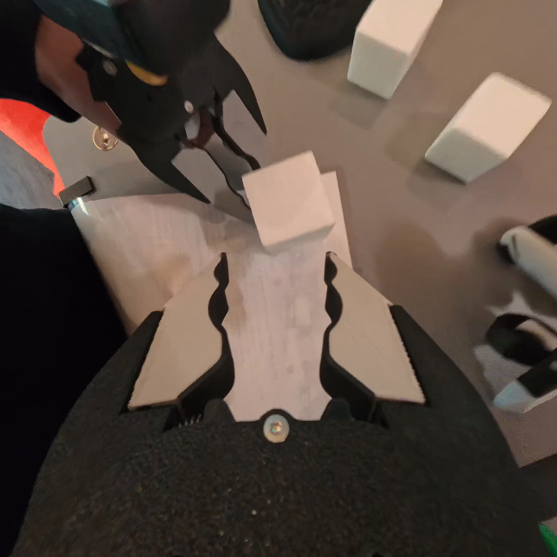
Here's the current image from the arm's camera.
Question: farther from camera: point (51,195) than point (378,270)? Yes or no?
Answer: Yes.

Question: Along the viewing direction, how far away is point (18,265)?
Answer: 19.3 cm.

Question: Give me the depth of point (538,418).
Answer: 21.1 cm.

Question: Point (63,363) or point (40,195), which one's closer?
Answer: Point (63,363).

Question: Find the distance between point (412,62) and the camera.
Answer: 23.2 cm.

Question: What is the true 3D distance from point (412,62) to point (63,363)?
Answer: 41.8 cm.

